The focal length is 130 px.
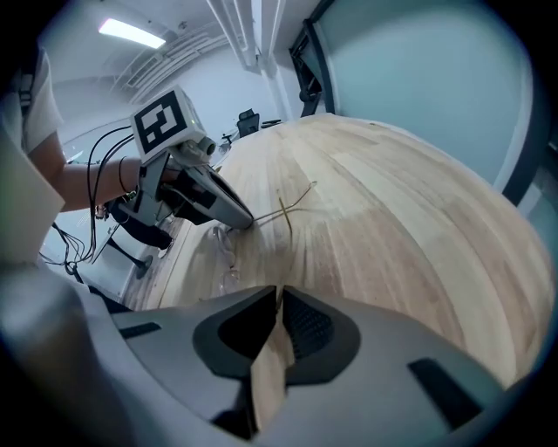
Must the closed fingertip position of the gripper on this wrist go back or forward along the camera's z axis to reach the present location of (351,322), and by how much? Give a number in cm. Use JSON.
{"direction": "back", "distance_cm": 6.0}

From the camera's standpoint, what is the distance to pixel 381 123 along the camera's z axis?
40.2 cm

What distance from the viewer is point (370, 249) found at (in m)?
0.12

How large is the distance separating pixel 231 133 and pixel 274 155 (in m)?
2.71

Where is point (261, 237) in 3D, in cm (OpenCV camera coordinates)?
(-2.6, 2.2, 17.2)

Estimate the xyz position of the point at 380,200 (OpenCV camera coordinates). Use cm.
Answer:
(13.8, -2.8, 15.4)

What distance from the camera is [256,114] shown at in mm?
1970

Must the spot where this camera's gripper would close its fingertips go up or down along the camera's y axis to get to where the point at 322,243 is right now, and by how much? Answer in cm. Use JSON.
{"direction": "up", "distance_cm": 2.8}

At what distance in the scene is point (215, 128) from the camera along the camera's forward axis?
2391mm

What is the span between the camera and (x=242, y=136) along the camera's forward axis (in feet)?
7.26

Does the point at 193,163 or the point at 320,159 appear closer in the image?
the point at 193,163

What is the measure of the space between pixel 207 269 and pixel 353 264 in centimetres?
17.9

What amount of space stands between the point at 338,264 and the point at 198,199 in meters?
0.16

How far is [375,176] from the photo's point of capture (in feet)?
0.62

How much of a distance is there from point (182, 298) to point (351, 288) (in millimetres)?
202

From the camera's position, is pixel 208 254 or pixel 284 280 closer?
pixel 284 280

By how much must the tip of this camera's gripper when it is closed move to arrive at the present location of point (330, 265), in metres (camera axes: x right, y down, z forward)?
(0.057, -0.008, 0.014)

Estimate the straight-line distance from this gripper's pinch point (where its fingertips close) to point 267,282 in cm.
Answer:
2.4

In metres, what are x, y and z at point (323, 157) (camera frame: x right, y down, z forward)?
(0.099, -0.147, 0.281)

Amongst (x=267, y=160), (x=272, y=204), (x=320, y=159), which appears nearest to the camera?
(x=272, y=204)

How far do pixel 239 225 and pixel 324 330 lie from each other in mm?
147

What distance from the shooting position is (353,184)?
19.0 cm

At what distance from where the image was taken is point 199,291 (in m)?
0.14

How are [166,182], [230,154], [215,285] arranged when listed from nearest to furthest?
[166,182] < [215,285] < [230,154]

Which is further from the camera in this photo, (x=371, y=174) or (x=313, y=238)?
(x=371, y=174)

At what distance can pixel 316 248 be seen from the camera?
0.14 meters
